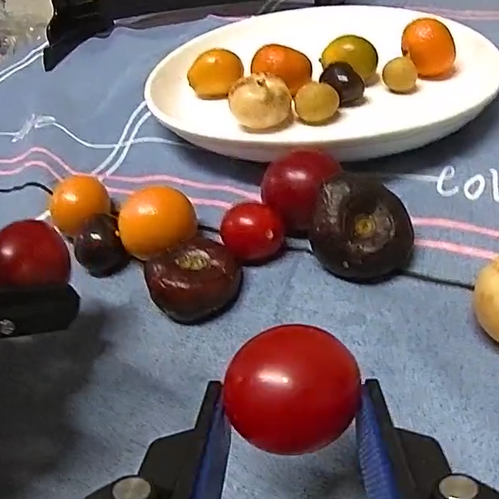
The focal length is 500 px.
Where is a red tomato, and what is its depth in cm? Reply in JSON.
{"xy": [292, 387], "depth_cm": 11.0}
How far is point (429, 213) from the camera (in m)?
0.245
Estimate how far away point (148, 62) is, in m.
0.439
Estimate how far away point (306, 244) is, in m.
0.242
